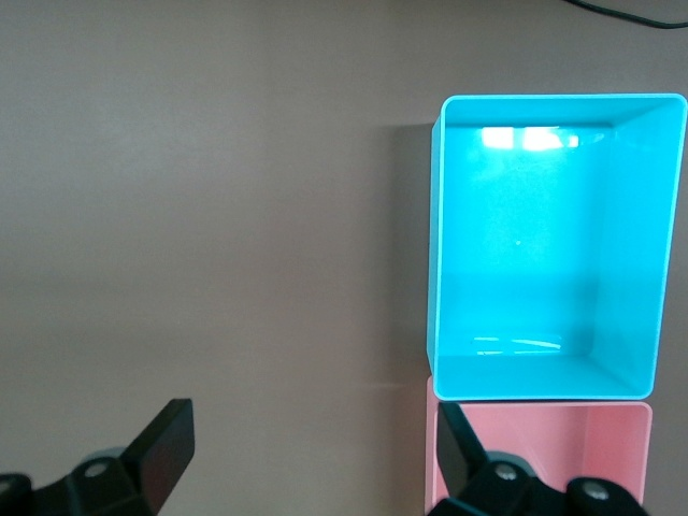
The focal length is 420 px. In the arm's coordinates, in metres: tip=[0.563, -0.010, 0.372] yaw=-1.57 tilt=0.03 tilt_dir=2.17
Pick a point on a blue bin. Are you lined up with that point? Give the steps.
Blue bin: at (435, 270)
Spot straight below the gripper: (343, 267)
Gap right in the image ≈ 0.101 m
Gap up in the image ≈ 0.009 m
Image right, in the arm's axes = (cos(yaw), sin(yaw)) = (cos(-1.57), sin(-1.57)) = (0.001, -1.000)
Image up, in the arm's axes = (-sin(yaw), cos(yaw)) = (1.000, 0.001)
Move = gap right * image right + gap up * image up = 0.101 * (0.001, -1.000) + 0.009 * (1.000, 0.001) = (0.009, -0.101) m
Goal = tip + move = (0.563, -0.010) + (0.009, -0.101) = (0.572, -0.111) m
Distance to move = sqrt(0.009^2 + (-0.101)^2) = 0.101 m
Lined up (within 0.02 m)? 0.101 >= 0.02, so no
